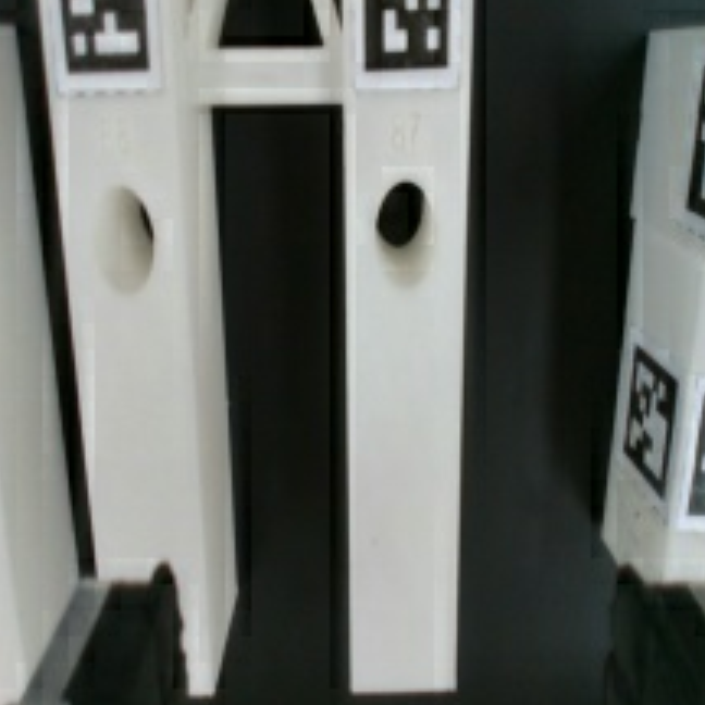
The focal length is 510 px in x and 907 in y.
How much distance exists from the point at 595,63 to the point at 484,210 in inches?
1.52

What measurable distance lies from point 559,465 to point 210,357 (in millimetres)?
113

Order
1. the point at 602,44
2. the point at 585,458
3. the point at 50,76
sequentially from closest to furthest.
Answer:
the point at 50,76 < the point at 602,44 < the point at 585,458

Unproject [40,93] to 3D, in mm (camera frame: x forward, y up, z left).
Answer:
(153, 43, 92)

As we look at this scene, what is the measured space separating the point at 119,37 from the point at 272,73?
3.6cm

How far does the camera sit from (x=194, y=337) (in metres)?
0.137

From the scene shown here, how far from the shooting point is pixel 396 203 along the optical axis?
6.11 inches

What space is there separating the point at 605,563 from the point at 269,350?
0.121 metres

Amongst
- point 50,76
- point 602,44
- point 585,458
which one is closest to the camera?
point 50,76

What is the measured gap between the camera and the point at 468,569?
177 millimetres

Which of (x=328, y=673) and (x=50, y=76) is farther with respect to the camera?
(x=328, y=673)

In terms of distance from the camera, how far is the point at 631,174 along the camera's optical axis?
0.154 meters

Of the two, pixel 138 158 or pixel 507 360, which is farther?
pixel 507 360

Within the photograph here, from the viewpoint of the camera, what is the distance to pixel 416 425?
0.449 ft

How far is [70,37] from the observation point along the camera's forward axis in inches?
4.82

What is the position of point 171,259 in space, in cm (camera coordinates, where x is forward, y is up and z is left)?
(13.1, 1.3, 4.6)

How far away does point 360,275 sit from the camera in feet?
0.427

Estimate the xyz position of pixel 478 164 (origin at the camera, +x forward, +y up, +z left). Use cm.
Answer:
(15.4, 3.2, -3.8)

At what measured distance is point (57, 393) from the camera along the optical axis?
0.552 ft

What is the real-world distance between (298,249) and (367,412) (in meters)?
0.041

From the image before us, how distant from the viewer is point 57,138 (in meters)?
0.127

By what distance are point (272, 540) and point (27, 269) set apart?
3.46 inches

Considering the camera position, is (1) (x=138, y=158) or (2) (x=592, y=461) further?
(2) (x=592, y=461)
